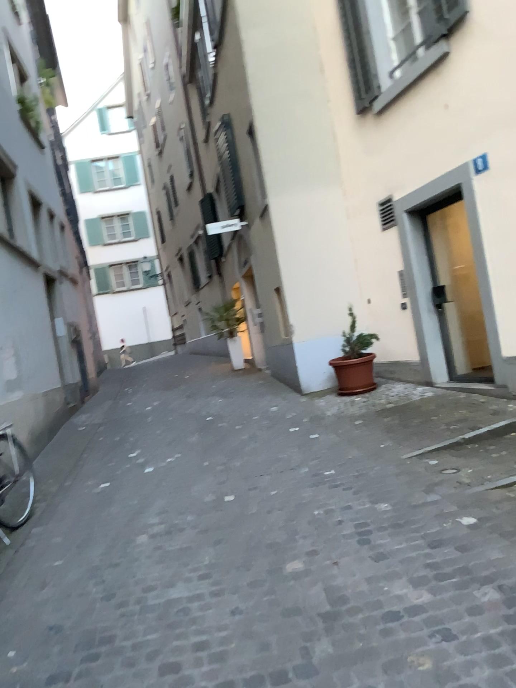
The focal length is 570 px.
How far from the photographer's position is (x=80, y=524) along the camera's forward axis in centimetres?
394

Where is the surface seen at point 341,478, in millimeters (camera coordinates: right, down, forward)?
(613, 1028, 4148)

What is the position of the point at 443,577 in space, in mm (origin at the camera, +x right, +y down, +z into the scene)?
(854, 1104, 2617)

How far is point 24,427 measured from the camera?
4988 mm

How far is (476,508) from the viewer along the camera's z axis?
10.9ft

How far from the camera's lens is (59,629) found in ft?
8.67

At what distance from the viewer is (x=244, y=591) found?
9.04ft

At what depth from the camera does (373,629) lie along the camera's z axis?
7.59ft

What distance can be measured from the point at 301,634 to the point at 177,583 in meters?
0.82

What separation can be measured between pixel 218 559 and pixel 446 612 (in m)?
1.26

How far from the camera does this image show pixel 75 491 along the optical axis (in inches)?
184

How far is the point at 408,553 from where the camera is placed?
9.47 ft

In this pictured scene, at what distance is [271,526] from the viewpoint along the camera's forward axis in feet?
11.4

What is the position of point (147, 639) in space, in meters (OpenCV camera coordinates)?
(-0.47, 1.30, 2.46)
